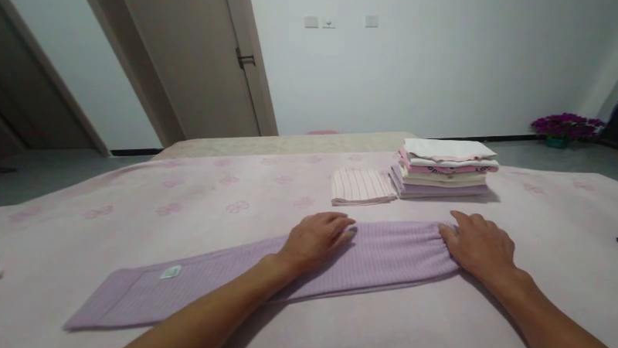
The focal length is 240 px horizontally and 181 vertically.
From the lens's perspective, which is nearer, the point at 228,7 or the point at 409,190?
the point at 409,190

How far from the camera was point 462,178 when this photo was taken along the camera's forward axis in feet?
1.578

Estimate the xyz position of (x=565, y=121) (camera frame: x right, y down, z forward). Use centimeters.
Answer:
(224.3, -59.4, 165.4)

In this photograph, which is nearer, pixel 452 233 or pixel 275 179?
pixel 452 233

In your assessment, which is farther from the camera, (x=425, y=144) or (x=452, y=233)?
(x=425, y=144)

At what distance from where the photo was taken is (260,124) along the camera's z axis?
7.282ft

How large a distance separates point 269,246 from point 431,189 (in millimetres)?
371

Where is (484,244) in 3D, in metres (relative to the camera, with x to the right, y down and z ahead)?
(0.264, 0.141, 0.331)

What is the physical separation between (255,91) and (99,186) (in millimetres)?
1469

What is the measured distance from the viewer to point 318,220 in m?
0.424

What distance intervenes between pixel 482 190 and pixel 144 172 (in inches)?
38.12

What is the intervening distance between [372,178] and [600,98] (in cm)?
252.6

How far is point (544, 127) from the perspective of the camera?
173.8 centimetres

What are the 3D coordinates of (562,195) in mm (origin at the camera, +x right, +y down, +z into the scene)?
(631, 77, 496)

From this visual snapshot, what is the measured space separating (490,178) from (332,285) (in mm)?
579

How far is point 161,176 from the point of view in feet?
2.702

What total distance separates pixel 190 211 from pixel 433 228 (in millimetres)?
529

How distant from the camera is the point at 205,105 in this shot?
7.037ft

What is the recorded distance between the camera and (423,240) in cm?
41.1

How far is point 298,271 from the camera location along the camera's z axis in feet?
1.219

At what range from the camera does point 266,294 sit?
1.148 feet

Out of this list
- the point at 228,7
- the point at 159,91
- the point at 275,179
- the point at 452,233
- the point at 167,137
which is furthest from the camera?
the point at 167,137

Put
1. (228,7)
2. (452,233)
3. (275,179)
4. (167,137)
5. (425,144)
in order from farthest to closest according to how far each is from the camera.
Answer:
(167,137) → (228,7) → (275,179) → (425,144) → (452,233)
